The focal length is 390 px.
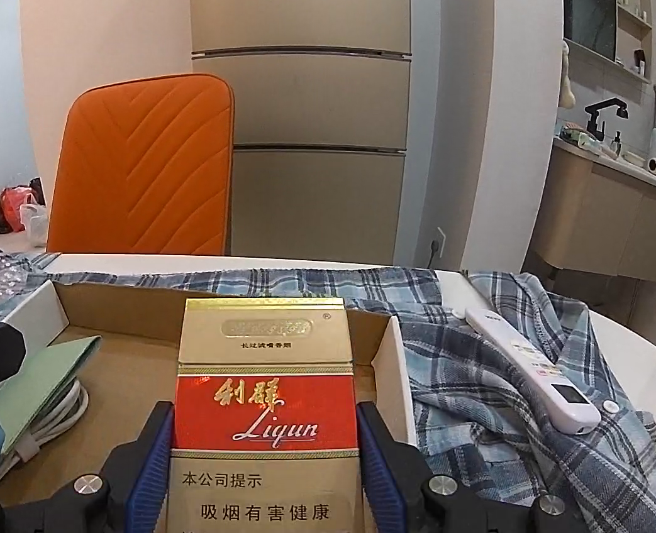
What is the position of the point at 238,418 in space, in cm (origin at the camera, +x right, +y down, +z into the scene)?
(-2.5, 4.4, 10.4)

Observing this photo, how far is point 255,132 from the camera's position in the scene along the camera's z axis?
2.960ft

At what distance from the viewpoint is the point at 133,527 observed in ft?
0.191

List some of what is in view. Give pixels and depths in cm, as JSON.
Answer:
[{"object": "red-and-gold cigarette pack", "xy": [266, 515], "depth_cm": 8.7}, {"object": "white remote", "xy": [536, 370], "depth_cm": 20.9}]

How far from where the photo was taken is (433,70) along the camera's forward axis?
4.350 feet

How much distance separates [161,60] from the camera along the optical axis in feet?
4.028

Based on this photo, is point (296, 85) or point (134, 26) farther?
point (134, 26)

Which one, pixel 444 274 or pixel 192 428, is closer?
pixel 192 428

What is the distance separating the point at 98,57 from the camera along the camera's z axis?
3.863 feet

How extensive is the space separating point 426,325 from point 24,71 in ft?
6.067

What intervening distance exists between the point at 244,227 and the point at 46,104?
45.46 inches

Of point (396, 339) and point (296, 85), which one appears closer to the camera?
point (396, 339)

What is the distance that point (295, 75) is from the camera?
33.05 inches

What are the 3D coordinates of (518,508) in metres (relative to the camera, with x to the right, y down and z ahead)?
(0.048, 0.054, 0.069)

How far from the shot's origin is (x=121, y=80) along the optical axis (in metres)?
1.242

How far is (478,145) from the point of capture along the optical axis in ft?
3.461

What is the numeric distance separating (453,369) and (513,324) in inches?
3.71

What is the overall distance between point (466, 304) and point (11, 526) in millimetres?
336
